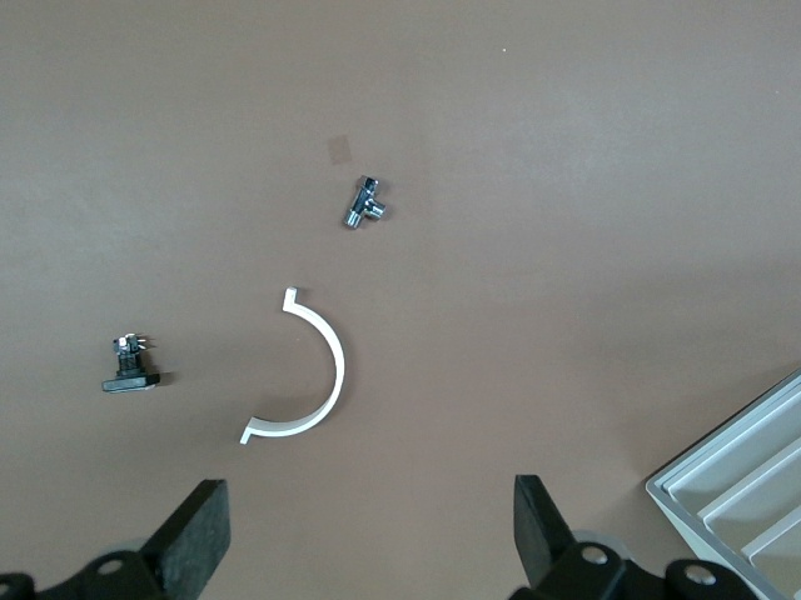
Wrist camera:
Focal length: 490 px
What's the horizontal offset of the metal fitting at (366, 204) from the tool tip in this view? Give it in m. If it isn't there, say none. It comes to 0.033 m to the left.
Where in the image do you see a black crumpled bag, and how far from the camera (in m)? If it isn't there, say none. none
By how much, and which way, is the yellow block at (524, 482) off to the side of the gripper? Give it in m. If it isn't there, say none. none
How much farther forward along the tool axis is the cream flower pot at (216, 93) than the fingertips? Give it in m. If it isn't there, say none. none
